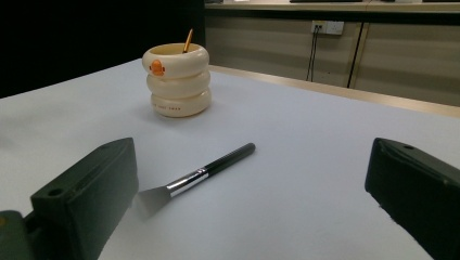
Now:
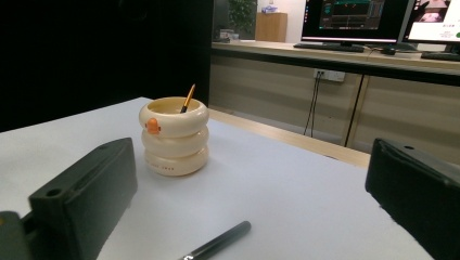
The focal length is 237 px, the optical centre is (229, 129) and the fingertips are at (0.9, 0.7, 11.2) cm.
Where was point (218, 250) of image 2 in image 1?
[225, 167]
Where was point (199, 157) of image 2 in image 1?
[202, 99]
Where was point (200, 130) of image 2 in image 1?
[201, 71]
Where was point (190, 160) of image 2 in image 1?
[194, 101]
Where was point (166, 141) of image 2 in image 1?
[170, 82]
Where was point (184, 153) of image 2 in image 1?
[189, 93]
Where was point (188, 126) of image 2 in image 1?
[190, 66]
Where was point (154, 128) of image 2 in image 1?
[158, 69]
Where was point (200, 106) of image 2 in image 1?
[200, 48]
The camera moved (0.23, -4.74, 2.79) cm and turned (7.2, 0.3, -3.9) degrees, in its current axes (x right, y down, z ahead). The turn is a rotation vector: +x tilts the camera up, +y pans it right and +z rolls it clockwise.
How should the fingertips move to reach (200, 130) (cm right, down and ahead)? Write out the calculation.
Same point in image 1: (201, 71)
Lens distortion: small
With the camera's turn undone = (201, 71) rotated by (-7.2, -0.3, 3.9) degrees = (203, 100)
Shift in y = 100 - 130 = -30 px
Pixels from centre = 100 - 129 = -29 px
Depth = (focal length · move down - pixels from centre · move ahead) / shift = (237 · (-4.74) - (-29) · 2.79) / (-30) = (-1123.38 - (-80.91)) / (-30) = -1042.47 / (-30) = 34.7 cm
Right of the camera ≈ -4.4 cm
Down from the camera ≈ 0.2 cm
Offset = (right, down, depth) - fingertips = (-4.4, 0.2, 34.7) - (0.9, 0.7, 11.2) = (-5.3, -0.5, 23.5) cm
Between the fingers? no
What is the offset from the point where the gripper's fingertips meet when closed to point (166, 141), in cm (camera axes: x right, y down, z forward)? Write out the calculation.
Same point in image 1: (170, 82)
Lens distortion: small
With the camera's turn undone = (170, 82) rotated by (-7.2, -0.3, 3.9) degrees = (172, 108)
Shift in y = 108 - 141 = -33 px
Pixels from centre = 108 - 129 = -21 px
Depth = (focal length · move down - pixels from centre · move ahead) / shift = (237 · (-4.74) - (-21) · 2.79) / (-33) = (-1123.38 - (-58.59)) / (-33) = -1064.79 / (-33) = 32.3 cm
Right of the camera = (x - centre x) · depth / focal length = (166 - 229) · 32.3 / 237 = -8.6 cm
Down from the camera = (y - centre y) · depth / focal length = (141 - 129) · 32.3 / 237 = 1.6 cm
Offset = (right, down, depth) - fingertips = (-8.6, 1.6, 32.3) - (0.9, 0.7, 11.2) = (-9.5, 0.9, 21.1) cm
Between the fingers? no
